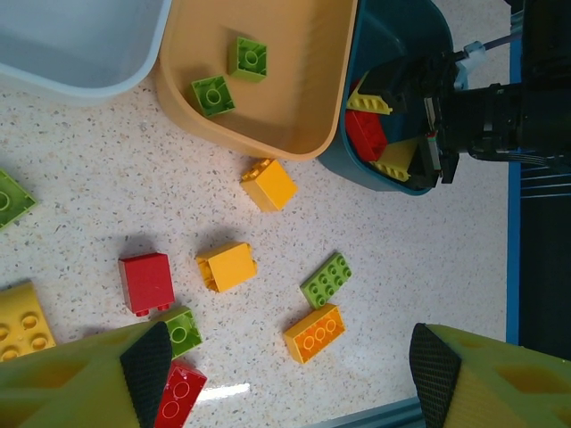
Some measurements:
Say whether the orange tub seen at (294,98) is located less than 20 centimetres from the camera that shot this. Answer yes or no.
Answer:
No
Camera distance of the spot at (30,58)?
Answer:
24.8 centimetres
What distance is the spot at (234,406) from the camera at?
Answer:
32.6 centimetres
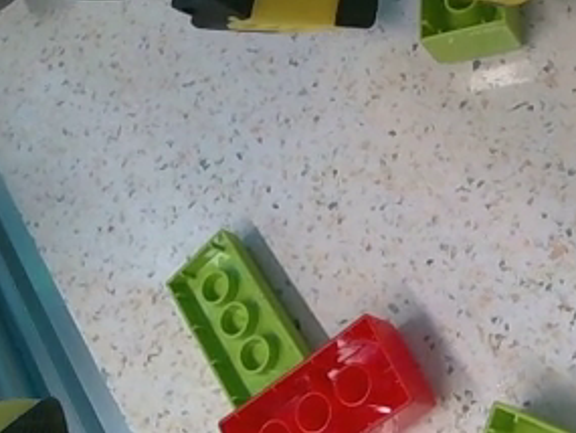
Say whether the spot at (174,138) is located less than 60 centimetres from the camera that shot this. Answer yes or no.
Answer:
Yes
Camera distance of the spot at (316,251)?
Answer:
29.6 centimetres
What distance is the spot at (237,257) from the camera at?
Answer:
29.8 centimetres
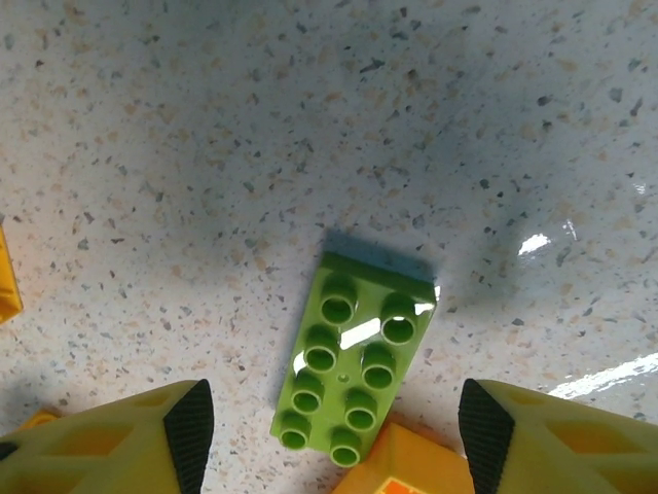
Say whether the orange brick seen at (416,470) is located less than 20 centimetres from the camera that shot this. Answer yes or no.
Answer:
Yes
Camera distance of the spot at (78,38)?
Answer:
9.6 centimetres
What distance is the spot at (85,320) from the camera at?
Answer:
13.2 centimetres
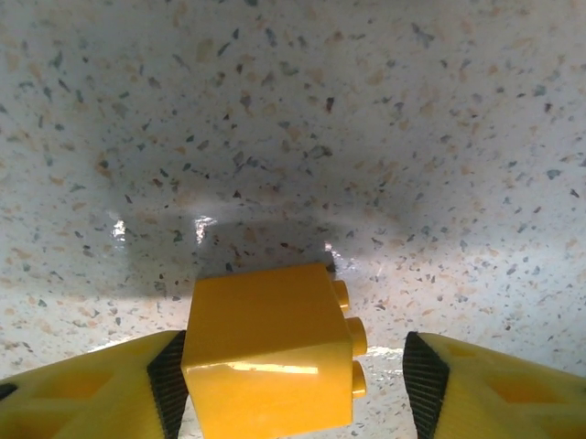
Say whether the yellow brick seen at (265,352) is located less than 6 centimetres from the camera that shot this. Answer yes or no.
Answer:
No
Camera distance of the spot at (152,185)?
Answer:
8.9 centimetres
What distance is the spot at (209,191) from the camera at?
Answer:
9.2 centimetres
